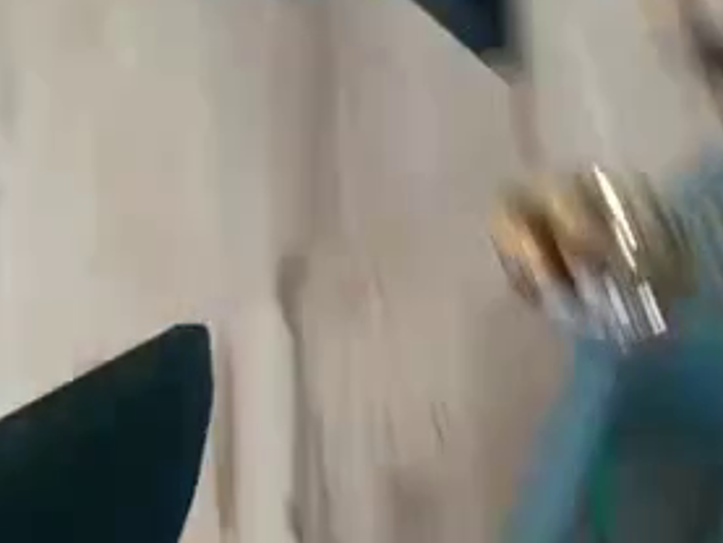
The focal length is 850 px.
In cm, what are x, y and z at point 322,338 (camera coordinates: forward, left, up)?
(40.3, 1.8, -3.1)

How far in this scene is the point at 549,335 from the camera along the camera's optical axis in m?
0.405

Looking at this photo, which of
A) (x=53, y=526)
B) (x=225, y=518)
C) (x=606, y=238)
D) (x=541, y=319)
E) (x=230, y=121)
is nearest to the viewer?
(x=53, y=526)

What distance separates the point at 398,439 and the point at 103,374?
1.007 ft

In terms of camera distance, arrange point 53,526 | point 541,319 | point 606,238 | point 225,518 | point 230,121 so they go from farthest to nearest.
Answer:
point 230,121
point 541,319
point 225,518
point 606,238
point 53,526

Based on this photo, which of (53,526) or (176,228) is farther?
(176,228)

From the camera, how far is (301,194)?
0.431 metres

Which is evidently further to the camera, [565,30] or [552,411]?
[565,30]

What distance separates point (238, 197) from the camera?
429 millimetres

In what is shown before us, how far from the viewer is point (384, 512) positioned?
37.4 centimetres

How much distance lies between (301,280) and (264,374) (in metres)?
0.049

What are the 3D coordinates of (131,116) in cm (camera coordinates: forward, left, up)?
(44.5, 12.0, 8.2)

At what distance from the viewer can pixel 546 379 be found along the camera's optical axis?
0.397 metres

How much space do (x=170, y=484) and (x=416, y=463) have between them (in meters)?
0.299

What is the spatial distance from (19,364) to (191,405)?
32.7 cm

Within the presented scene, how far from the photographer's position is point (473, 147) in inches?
17.43

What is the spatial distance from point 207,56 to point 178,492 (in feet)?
1.298

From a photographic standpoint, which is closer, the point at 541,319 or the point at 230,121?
the point at 541,319

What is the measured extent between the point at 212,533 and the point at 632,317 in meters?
0.210

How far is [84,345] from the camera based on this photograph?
39.9cm

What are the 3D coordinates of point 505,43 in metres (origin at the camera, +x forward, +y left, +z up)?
(0.309, -0.054, 0.085)

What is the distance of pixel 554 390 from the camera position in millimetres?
395

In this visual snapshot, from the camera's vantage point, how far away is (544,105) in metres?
0.454
